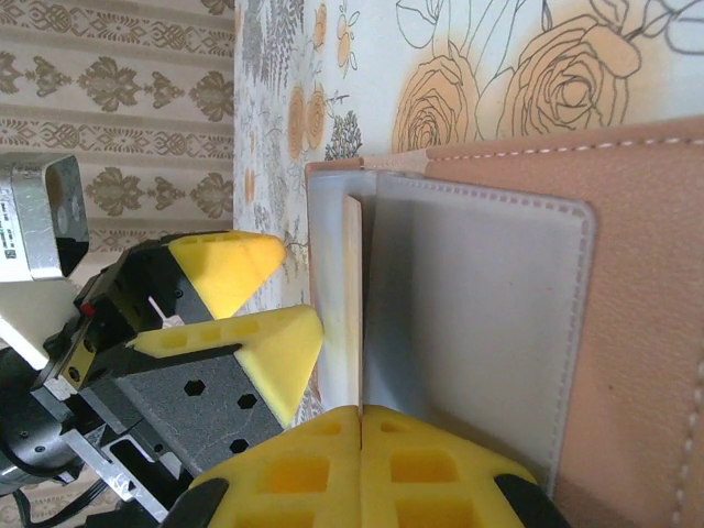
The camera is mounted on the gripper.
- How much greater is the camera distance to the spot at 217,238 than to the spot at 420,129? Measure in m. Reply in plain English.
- It's 0.137 m farther away.
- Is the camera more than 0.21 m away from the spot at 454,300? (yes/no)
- no
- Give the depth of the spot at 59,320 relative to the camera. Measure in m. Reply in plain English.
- Close to 0.180 m.
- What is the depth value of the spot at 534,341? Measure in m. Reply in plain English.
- 0.069 m.
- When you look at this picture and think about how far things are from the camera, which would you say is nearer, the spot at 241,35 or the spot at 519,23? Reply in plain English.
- The spot at 519,23 is in front.
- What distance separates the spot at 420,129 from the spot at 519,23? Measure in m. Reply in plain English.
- The distance is about 0.037 m.
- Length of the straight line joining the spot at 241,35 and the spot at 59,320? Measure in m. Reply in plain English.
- 0.393 m
